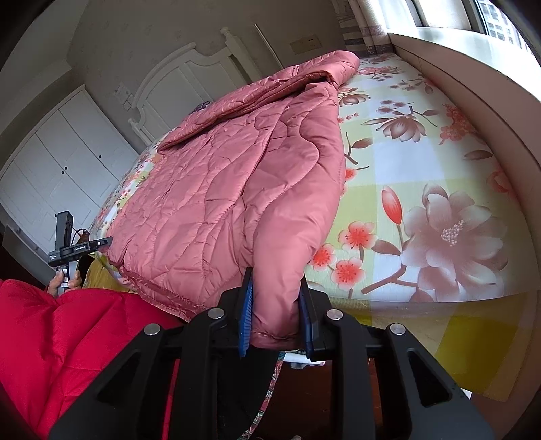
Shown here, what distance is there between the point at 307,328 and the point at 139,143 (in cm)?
274.6

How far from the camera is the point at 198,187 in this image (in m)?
0.221

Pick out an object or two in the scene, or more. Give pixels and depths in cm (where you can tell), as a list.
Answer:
- jacket [220,190]: 19.1 cm
- window ledge [473,68]
- white wardrobe [61,162]
- flowered sheet [423,203]: 10.7 cm

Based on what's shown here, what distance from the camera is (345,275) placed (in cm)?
10.9

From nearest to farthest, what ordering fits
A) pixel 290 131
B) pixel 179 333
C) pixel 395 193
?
1. pixel 179 333
2. pixel 395 193
3. pixel 290 131

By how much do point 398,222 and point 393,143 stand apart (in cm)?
8.8

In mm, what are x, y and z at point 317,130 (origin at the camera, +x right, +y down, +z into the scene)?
(42, -85, 171)

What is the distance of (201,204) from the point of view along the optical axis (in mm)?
193

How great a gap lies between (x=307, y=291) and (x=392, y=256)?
0.051m

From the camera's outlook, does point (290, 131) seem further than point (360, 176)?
Yes

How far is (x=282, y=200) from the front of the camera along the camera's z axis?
5.15 inches

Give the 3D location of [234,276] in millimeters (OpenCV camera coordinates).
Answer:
(-22, 31, 126)

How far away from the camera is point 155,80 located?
1271 millimetres

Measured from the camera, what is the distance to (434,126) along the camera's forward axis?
138 millimetres

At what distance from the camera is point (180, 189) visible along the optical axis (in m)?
0.243

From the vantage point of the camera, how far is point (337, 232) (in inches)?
5.05

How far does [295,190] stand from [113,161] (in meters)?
2.834

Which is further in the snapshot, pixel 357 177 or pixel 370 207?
pixel 357 177
